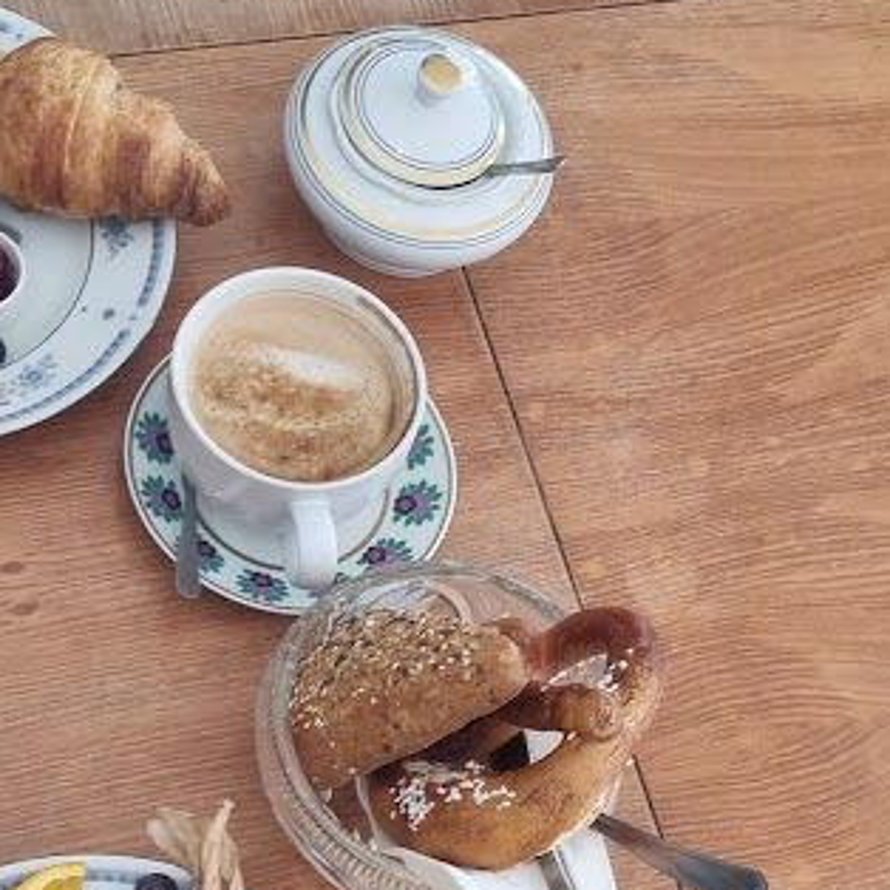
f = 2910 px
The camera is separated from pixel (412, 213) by 119.2cm.
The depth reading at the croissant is 114.4cm.
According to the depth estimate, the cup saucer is 114.6cm from the camera.
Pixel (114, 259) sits 119.3cm from the camera.
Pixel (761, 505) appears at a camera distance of 122.7cm.
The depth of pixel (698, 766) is 116.7cm.
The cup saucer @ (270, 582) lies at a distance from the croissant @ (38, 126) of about 20.1cm.
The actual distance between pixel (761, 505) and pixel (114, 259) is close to 28.9cm.
